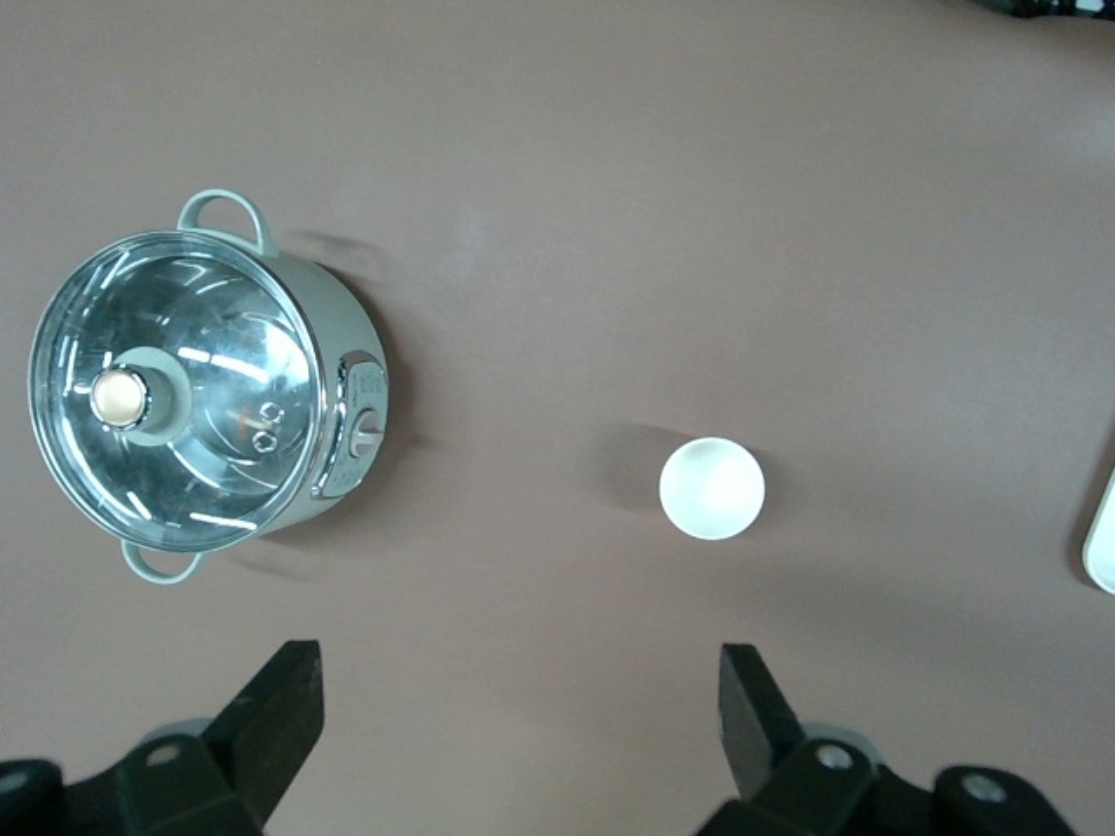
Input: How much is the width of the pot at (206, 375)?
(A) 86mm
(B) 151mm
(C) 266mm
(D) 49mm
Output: C
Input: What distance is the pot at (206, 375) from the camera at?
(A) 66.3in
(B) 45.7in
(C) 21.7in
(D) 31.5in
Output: C
